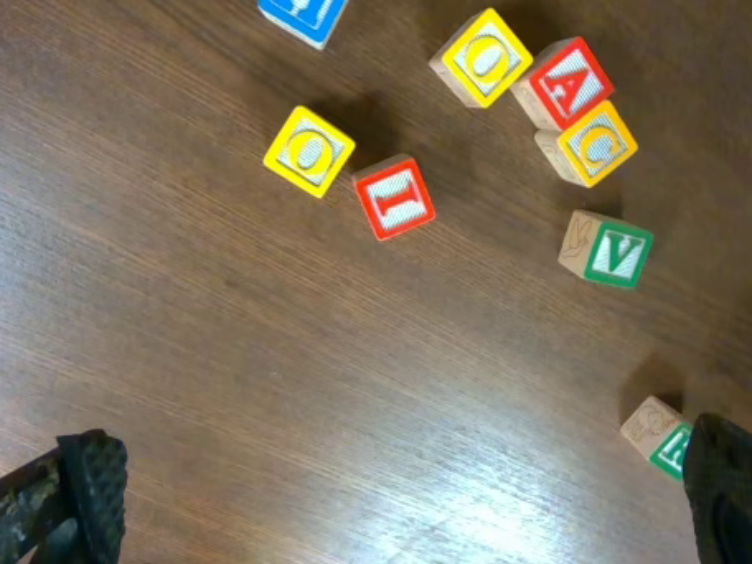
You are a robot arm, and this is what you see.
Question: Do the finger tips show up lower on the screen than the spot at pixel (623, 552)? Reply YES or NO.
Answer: NO

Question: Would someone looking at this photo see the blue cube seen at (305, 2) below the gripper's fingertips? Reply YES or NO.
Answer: NO

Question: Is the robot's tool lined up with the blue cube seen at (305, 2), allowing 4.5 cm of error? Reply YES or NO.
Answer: NO

